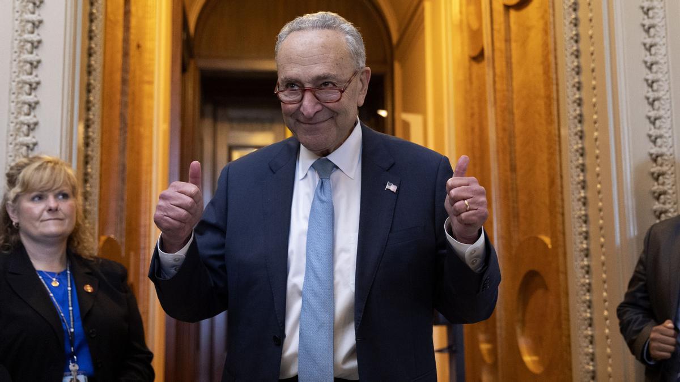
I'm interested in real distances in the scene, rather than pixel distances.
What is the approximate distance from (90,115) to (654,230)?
2405mm

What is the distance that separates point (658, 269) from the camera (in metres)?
2.75

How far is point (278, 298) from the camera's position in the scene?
181cm

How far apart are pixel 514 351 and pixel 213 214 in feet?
9.44

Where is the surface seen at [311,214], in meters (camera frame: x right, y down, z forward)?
(-0.07, 0.06, 1.88)

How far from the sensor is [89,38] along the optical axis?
3.19 metres

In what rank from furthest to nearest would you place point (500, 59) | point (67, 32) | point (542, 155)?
point (500, 59)
point (542, 155)
point (67, 32)

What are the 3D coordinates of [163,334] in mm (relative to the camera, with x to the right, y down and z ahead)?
(-1307, 1066, 5352)

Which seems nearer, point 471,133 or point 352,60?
point 352,60

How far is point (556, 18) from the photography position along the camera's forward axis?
11.6 ft

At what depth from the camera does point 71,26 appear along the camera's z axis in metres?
2.96

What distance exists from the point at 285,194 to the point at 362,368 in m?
0.51

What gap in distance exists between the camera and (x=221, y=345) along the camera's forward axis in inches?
314

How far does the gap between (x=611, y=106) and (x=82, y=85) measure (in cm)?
224

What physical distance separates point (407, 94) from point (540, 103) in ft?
11.1

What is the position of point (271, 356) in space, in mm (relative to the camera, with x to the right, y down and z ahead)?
(-170, 408, 1783)

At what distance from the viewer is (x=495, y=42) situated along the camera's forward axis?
4.68 metres

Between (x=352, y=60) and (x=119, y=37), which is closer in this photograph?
(x=352, y=60)

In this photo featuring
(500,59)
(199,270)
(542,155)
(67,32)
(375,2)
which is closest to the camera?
(199,270)

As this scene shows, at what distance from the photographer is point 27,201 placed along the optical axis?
283 centimetres

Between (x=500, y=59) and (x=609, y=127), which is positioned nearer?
(x=609, y=127)

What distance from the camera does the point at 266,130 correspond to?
873 cm

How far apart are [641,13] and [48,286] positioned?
2.68 metres
